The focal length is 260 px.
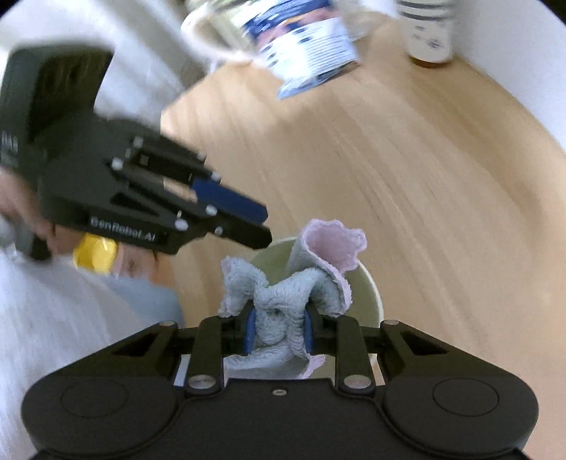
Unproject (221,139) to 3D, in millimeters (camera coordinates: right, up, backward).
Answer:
(-93, 156, -351)

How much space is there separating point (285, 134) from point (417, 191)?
0.562ft

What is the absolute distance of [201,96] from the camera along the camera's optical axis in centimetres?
43.6

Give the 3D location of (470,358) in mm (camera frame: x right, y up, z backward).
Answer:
(53, -32, -55)

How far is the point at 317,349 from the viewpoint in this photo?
0.313 feet

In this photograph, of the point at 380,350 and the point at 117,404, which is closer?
the point at 117,404

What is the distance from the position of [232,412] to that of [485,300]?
20.1 centimetres

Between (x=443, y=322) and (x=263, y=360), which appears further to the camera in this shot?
(x=443, y=322)

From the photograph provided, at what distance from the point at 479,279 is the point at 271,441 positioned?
7.87 inches

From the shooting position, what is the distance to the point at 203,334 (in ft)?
0.27

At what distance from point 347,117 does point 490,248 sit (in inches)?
8.01

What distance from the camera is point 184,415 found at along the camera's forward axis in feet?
0.14

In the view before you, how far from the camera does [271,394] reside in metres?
0.05

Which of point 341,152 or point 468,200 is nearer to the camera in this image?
point 468,200

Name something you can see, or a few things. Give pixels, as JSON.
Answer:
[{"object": "bowl", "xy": [371, 293]}]

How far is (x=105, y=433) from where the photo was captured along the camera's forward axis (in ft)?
0.10

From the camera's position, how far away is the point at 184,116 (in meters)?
0.44

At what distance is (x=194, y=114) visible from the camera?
42.0 cm
